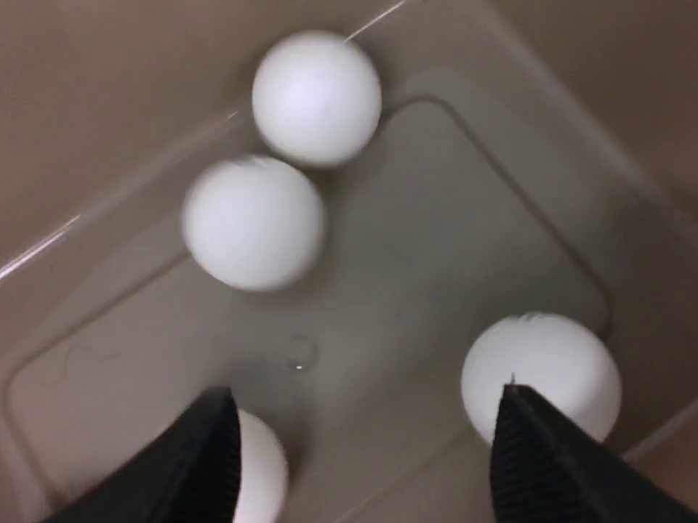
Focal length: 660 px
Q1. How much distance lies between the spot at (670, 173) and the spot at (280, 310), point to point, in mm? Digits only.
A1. 130

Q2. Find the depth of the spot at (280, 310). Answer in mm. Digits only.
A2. 212

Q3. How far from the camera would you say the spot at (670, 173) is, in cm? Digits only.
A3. 20.5

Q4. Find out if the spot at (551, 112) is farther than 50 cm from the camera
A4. no

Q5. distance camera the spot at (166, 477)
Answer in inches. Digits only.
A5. 3.3

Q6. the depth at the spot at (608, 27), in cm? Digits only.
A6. 19.7

